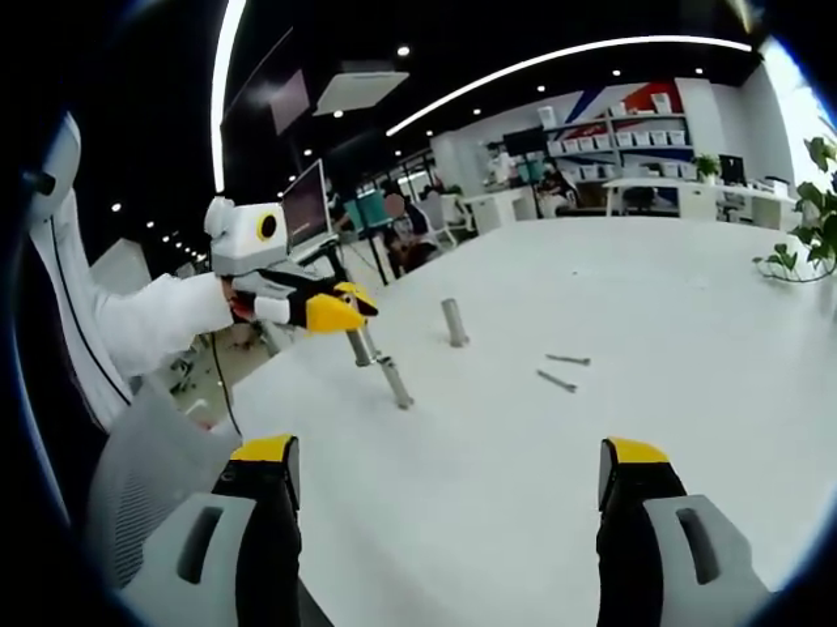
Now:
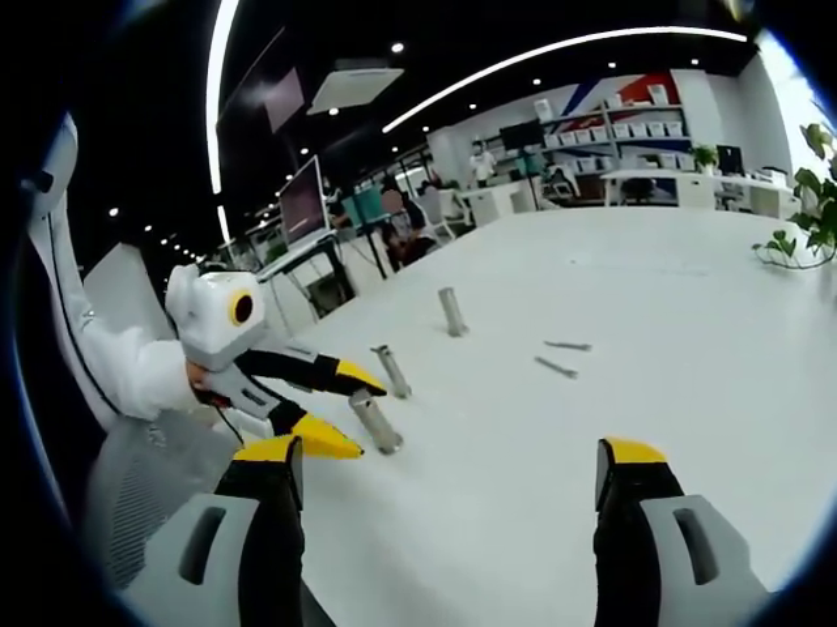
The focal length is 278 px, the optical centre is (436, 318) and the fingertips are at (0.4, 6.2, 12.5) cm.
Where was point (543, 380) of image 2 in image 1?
[544, 394]
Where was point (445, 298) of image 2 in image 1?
[447, 309]
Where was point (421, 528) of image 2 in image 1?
[422, 534]
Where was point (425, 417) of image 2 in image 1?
[427, 427]
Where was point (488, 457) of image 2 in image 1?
[489, 469]
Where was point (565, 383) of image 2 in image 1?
[566, 397]
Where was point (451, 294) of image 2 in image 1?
[454, 305]
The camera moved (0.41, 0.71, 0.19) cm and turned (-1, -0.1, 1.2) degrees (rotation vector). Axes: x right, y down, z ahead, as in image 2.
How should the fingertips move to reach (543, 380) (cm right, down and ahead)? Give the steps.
Match in image 1: (544, 394)
Lens distortion: small
Without the rotation = (544, 394) rotated by (1, 0.1, -1.2) degrees = (546, 387)
Shift in y = 387 - 380 = 7 px, too small to triangulate
Depth ~ 24.8 cm
Right of the camera ~ 10.3 cm
Down from the camera ~ 5.9 cm
Offset = (right, down, depth) - fingertips = (10.3, 5.9, 24.8) - (0.4, 6.2, 12.5) = (9.9, -0.3, 12.3) cm
Between the fingers? no
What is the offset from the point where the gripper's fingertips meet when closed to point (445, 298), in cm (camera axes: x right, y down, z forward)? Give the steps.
Match in image 1: (447, 309)
Lens distortion: small
Without the rotation = (447, 309) rotated by (1, 0.1, -1.2) degrees = (447, 304)
Shift in y = 304 - 298 = 6 px, too small to triangulate
Depth ~ 35.1 cm
Right of the camera = (x - centre x) * depth / focal length = (445 - 436) * 35.1 / 278 = 1.1 cm
Down from the camera = (y - centre y) * depth / focal length = (298 - 318) * 35.1 / 278 = -2.5 cm
Offset = (right, down, depth) - fingertips = (1.1, -2.5, 35.1) - (0.4, 6.2, 12.5) = (0.7, -8.7, 22.6) cm
Between the fingers? no
